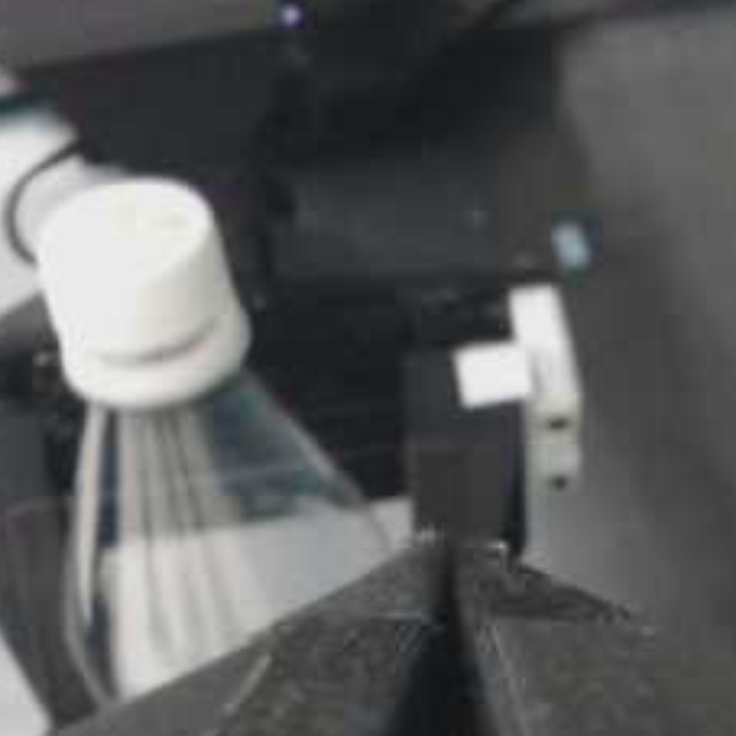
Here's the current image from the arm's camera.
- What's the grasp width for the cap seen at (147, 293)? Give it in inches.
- About 1.2 inches.
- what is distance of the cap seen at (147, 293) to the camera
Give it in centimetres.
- It's about 35.5 centimetres away.
